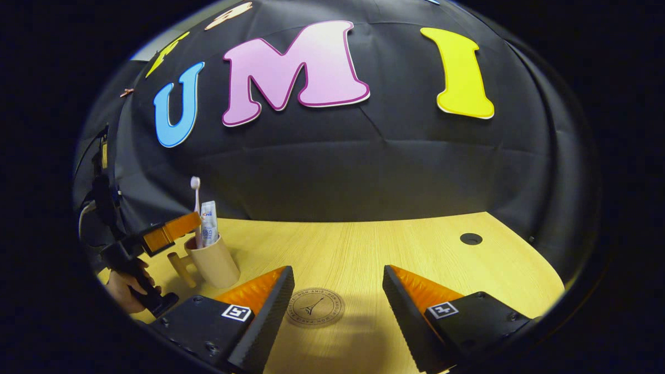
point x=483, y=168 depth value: 352mm.
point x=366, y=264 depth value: 298mm.
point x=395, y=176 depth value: 413mm.
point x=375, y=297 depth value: 214mm.
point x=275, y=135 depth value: 408mm.
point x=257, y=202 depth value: 518mm.
